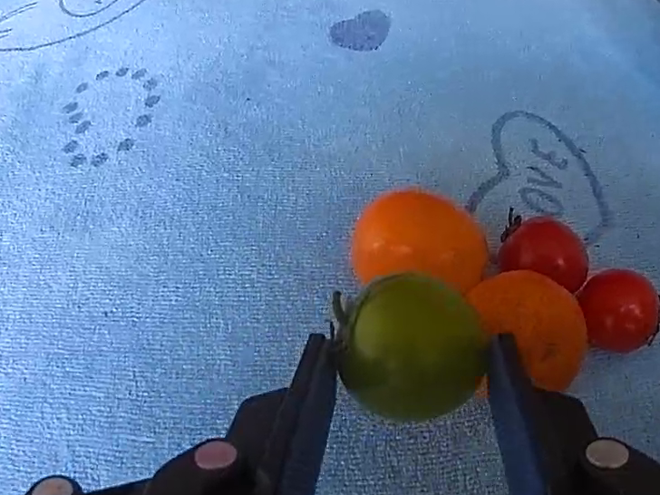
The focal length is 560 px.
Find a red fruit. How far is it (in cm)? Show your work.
Pixel: (535, 243)
Edges: (503, 237), (587, 262)
Apparent span = √((587 - 503)² + (262 - 237)²) = 88 px
Actual span ≈ 2.9 cm
Distance from the camera = focal length · actual span / apparent span = 560 · 2.9 / 88 = 18.5 cm
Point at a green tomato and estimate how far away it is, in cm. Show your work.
Pixel: (409, 342)
Edges: (338, 352), (487, 342)
Apparent span = √((487 - 338)² + (352 - 342)²) = 149 px
Actual span ≈ 3.2 cm
Distance from the camera = focal length · actual span / apparent span = 560 · 3.2 / 149 = 12.0 cm
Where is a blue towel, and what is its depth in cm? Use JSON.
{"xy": [77, 231], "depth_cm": 18.4}
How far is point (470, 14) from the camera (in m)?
0.295
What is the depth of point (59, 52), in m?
0.253
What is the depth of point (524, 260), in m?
0.168
